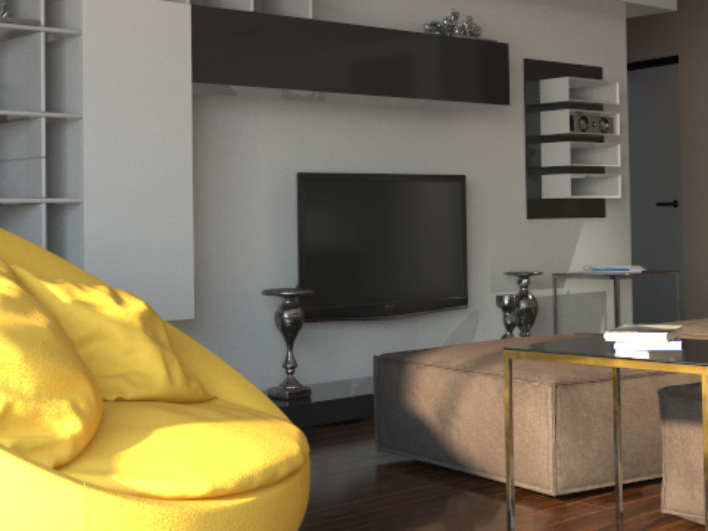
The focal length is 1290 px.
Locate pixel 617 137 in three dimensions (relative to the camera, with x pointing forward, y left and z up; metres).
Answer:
(7.74, -1.60, 0.78)

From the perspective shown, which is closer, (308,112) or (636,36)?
(308,112)

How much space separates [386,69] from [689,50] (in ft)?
13.9

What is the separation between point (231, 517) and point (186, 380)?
0.78m

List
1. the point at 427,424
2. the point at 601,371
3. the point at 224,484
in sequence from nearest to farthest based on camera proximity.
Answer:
the point at 224,484 < the point at 601,371 < the point at 427,424

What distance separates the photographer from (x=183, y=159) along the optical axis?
527 centimetres

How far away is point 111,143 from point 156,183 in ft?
0.83

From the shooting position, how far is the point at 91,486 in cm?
240

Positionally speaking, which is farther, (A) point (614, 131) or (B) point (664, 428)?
(A) point (614, 131)

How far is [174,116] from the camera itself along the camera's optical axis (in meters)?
5.24

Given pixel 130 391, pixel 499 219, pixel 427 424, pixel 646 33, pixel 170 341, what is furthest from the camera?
pixel 646 33

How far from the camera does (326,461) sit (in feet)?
15.9

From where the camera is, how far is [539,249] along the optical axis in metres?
7.28

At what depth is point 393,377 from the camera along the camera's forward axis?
474 cm

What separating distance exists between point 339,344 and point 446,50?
152cm

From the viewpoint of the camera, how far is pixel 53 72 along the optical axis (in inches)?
203

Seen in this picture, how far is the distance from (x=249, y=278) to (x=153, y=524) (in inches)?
140

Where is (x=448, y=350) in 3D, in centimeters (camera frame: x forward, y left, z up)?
(468, -34, -30)

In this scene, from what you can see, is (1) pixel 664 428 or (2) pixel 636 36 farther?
(2) pixel 636 36

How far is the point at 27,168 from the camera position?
16.3 ft

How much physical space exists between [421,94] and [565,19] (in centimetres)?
169

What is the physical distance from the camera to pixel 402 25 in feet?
21.6

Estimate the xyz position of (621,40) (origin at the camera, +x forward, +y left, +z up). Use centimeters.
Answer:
(776, -164, 138)
